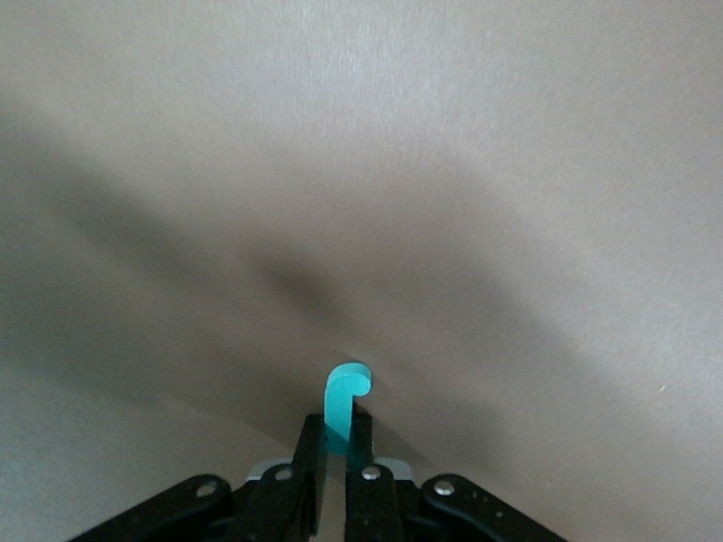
The range from the camera to the point at (621, 88) is 127 millimeters.
The point at (180, 422) appears at a camera distance of 160 millimeters.
Looking through the camera, the point at (559, 306) is about 147 millimeters away.
The depth of the point at (254, 67) is 126 millimeters.
The z-distance from the camera to the point at (494, 303) is 147 millimeters.
